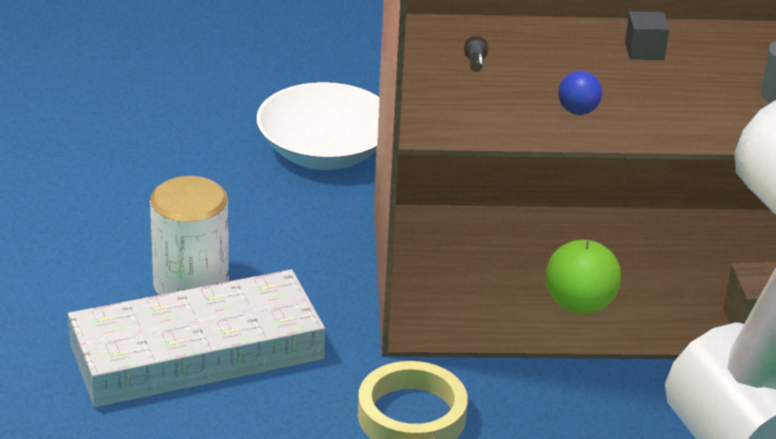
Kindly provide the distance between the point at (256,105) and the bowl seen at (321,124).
My estimate is 0.3 feet.
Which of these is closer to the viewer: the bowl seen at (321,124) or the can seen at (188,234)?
The can is closer to the camera.
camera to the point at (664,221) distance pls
Around 6.4 feet.
